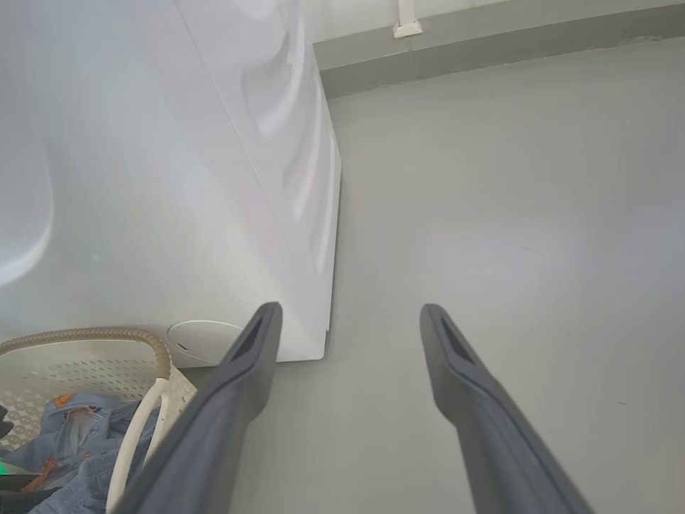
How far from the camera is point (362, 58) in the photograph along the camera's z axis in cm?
78.1

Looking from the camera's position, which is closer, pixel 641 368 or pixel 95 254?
pixel 95 254

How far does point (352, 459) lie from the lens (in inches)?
14.03

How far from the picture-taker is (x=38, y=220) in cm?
26.1

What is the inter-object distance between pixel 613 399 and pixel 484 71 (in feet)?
2.271

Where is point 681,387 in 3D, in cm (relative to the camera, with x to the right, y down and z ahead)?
(32.4, 12.5, 31.9)

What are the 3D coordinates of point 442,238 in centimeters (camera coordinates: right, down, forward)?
(14.4, -2.7, 50.5)

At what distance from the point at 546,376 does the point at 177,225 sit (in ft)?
1.232

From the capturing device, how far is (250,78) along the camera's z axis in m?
0.265

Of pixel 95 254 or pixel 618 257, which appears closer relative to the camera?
pixel 95 254

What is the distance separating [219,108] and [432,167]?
1.501 ft

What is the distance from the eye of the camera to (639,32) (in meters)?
0.681

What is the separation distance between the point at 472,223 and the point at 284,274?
32.2 centimetres

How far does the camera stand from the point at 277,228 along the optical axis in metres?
0.295

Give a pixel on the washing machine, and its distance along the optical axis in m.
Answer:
(170, 179), 0.208 m

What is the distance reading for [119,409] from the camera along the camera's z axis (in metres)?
0.417

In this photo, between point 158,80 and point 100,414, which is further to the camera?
point 100,414

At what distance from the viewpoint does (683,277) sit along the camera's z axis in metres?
0.383
